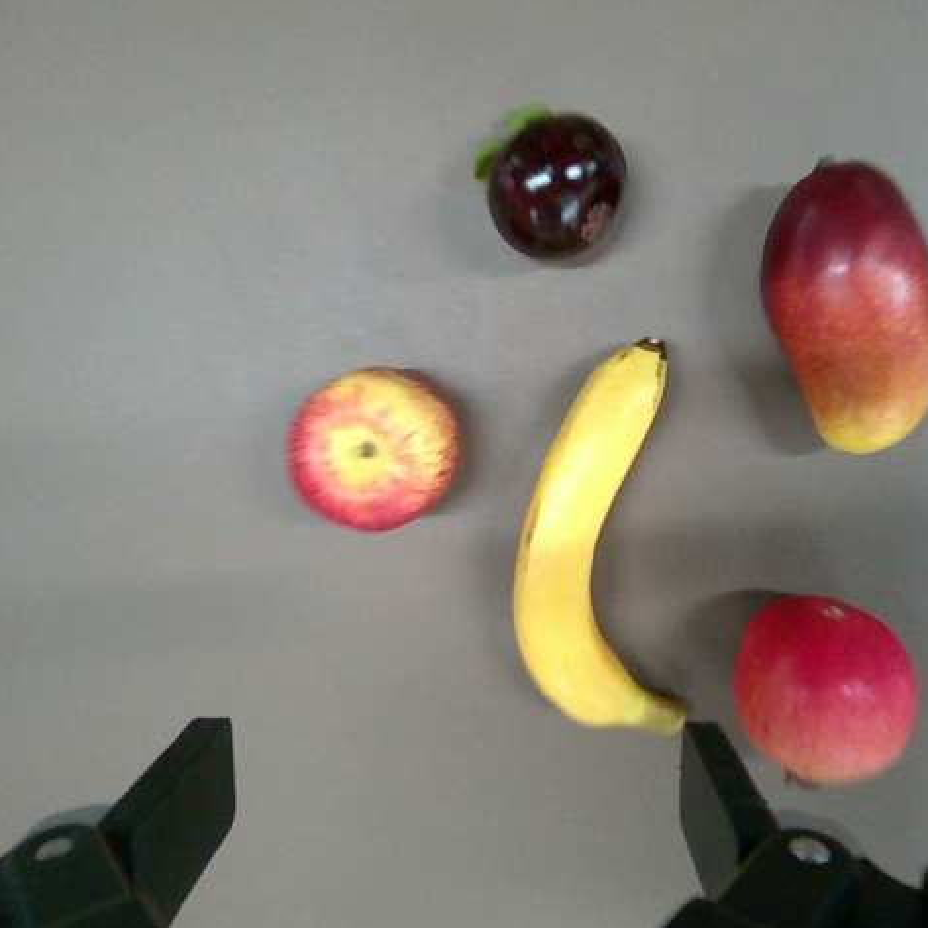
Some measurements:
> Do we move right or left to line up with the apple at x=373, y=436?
That's left.
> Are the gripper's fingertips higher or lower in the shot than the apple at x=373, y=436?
In the shot, the gripper's fingertips appear lower than the apple at x=373, y=436.
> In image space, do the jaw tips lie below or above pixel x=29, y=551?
The jaw tips appear below pixel x=29, y=551 in the camera image.
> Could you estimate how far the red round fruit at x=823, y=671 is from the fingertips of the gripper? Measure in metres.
I'd put it at 0.207 metres.
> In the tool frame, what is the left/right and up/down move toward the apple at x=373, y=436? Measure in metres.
In the tool frame, pointing the fingers straight at the apple at x=373, y=436 calls for a shift of 0.045 metres left and 0.064 metres up.
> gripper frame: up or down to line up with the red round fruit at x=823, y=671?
The gripper should go down.
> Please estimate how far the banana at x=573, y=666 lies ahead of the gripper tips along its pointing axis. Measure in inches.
7.4 inches forward.
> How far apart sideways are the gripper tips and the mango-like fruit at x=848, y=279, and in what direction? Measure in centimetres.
My estimate is 14.5 centimetres right.
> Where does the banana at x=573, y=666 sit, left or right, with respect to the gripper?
Hmm, right.
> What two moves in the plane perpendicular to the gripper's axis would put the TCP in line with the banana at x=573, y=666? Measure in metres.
Move the gripper 0.042 metres right and 0.045 metres down.
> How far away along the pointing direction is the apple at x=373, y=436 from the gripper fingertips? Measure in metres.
Close to 0.160 metres.
